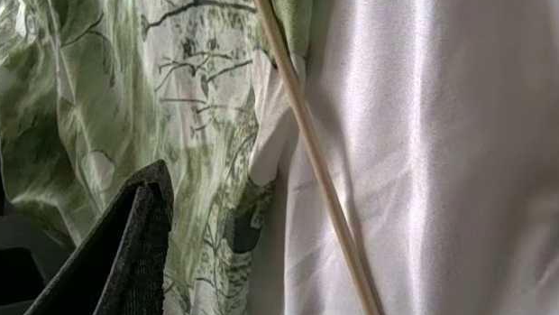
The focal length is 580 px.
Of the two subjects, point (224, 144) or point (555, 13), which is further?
point (224, 144)

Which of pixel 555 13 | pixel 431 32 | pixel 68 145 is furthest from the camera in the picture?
pixel 68 145

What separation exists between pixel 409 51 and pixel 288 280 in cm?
9.4

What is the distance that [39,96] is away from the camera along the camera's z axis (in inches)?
15.42

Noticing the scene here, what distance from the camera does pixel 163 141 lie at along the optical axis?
266 mm

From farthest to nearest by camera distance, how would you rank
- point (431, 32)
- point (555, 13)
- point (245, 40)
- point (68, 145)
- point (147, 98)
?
point (68, 145)
point (147, 98)
point (245, 40)
point (431, 32)
point (555, 13)

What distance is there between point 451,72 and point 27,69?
1.123 ft

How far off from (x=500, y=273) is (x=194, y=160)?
0.512 ft

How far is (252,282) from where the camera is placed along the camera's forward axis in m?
0.22

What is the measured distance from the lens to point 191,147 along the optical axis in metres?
0.25

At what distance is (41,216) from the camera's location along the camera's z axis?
0.42 metres

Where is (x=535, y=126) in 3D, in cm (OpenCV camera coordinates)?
(4.8, -0.6, 10.4)

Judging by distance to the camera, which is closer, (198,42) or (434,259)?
(434,259)

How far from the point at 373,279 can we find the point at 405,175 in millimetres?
33

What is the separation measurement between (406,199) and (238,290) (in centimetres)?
9.9

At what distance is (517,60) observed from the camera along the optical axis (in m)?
0.10

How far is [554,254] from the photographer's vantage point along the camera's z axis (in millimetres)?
105

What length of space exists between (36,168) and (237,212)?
0.26 meters

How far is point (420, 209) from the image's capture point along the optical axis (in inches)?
5.23

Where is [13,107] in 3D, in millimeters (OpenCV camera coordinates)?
(-168, -31, 394)

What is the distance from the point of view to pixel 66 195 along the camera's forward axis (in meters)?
0.40

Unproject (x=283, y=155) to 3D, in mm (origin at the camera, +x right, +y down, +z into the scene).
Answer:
(2, 0, 185)

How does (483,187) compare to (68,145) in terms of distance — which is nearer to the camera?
(483,187)
